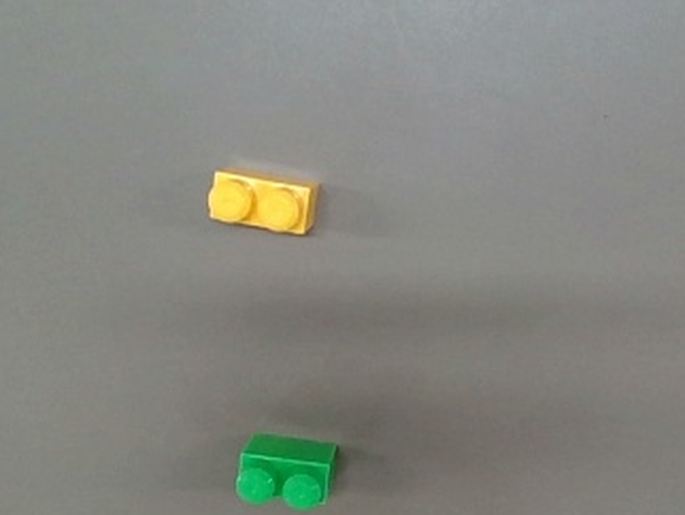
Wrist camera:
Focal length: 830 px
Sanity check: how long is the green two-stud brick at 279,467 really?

6.3 cm

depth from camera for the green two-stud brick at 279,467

57.6 cm

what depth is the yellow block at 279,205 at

53.0 cm

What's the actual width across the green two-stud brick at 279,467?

4.1 cm

